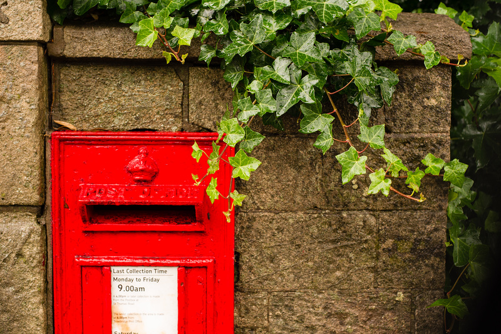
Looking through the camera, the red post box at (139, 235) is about sixty-four centimetres away.
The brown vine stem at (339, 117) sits sixty centimetres from the camera.
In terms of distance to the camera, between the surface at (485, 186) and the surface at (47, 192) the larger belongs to the surface at (485, 186).
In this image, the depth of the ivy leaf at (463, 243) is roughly sixty-nine centimetres.
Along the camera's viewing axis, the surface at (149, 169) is sixty-two centimetres out.
